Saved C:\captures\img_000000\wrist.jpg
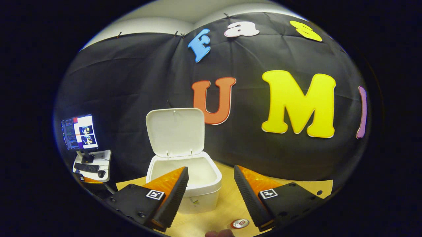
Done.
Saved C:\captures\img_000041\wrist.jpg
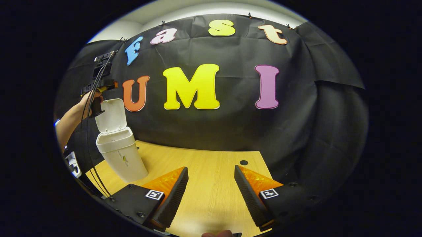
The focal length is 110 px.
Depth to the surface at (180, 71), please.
roughly 56.9 cm
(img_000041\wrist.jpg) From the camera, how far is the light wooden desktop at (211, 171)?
roughly 53.3 cm
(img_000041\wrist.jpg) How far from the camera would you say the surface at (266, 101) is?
roughly 56.4 cm
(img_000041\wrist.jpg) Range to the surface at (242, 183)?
roughly 10.3 cm
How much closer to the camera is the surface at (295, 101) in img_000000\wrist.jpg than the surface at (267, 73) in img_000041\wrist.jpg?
18.9 cm
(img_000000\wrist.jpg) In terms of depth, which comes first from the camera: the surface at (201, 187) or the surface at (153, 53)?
the surface at (201, 187)
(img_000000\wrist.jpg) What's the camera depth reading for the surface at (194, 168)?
roughly 39.2 cm
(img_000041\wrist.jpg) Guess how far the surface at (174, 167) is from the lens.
roughly 54.5 cm
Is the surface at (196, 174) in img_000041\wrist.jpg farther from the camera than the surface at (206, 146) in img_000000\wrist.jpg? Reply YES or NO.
NO
